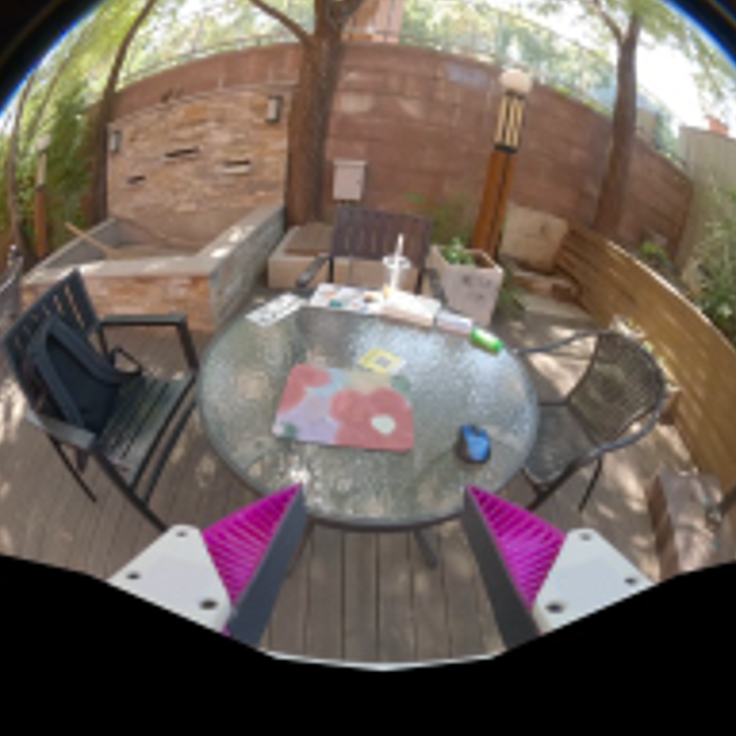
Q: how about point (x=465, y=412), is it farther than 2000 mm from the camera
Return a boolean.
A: false
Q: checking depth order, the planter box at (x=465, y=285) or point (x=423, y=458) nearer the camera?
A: point (x=423, y=458)
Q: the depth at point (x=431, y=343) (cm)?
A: roughly 85.9 cm
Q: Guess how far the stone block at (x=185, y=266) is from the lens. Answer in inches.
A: roughly 70.8 in
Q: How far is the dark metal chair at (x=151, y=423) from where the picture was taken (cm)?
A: roughly 90.1 cm
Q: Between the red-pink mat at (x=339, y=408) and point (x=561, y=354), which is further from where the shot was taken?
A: point (x=561, y=354)
